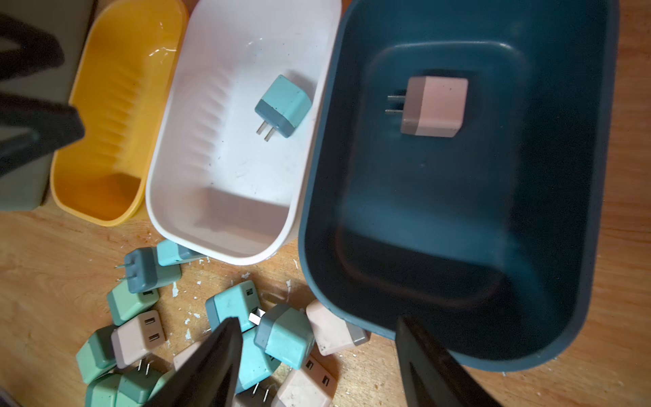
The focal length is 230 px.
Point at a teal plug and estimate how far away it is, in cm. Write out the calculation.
Pixel: (283, 106)
Edge pixels: (261, 98), (298, 125)
Size in pixels = √((298 − 261)² + (125 − 98)²) = 46 px
Physical size ≈ 4.6 cm
Distance = focal length × physical size / size in pixels = 230 × 4.6 / 46 = 23.0 cm
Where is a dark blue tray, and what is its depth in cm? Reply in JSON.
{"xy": [448, 231], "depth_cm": 19.5}
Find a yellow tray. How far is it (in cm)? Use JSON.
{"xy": [123, 81], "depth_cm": 32.4}
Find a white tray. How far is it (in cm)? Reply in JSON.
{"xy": [224, 185], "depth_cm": 27.4}
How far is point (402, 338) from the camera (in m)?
0.087
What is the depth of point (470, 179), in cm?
19.6
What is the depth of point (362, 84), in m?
0.230
